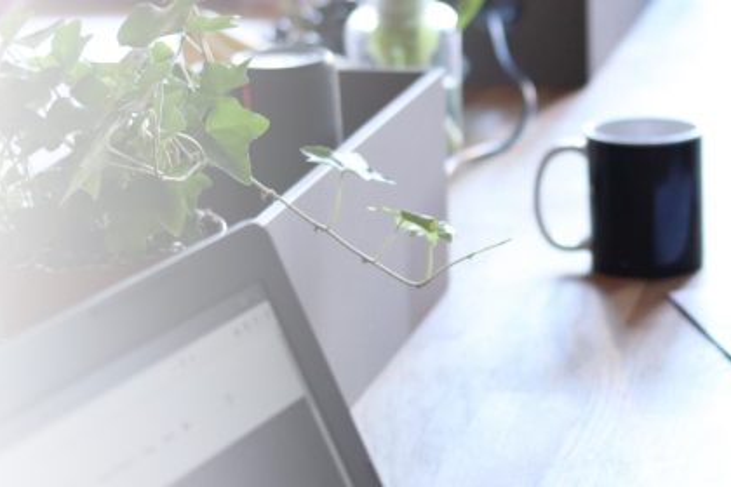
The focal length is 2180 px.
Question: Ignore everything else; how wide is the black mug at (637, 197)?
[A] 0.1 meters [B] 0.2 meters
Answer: [A] 0.1 meters

